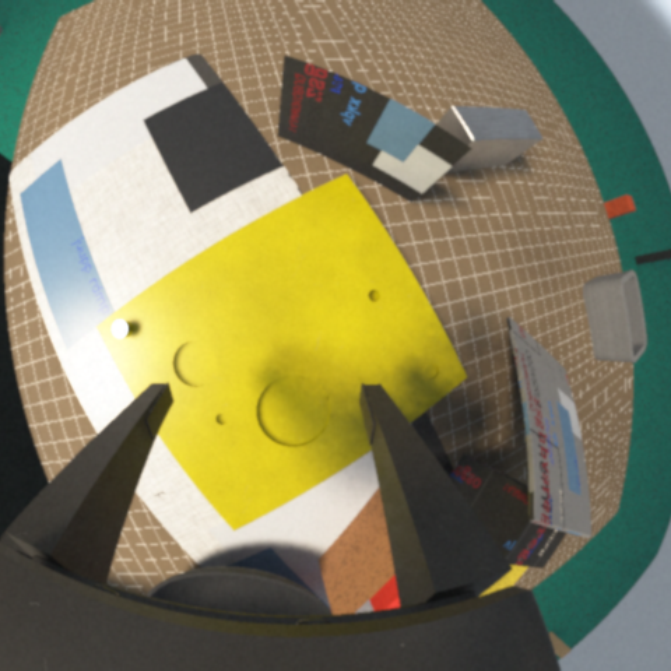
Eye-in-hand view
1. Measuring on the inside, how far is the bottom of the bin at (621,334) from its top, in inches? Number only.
1.8
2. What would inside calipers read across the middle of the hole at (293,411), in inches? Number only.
1.8
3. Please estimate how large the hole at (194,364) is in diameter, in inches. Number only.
1.1
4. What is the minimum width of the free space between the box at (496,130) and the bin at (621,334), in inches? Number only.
6.0
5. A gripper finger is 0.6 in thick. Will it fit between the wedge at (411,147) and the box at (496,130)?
No
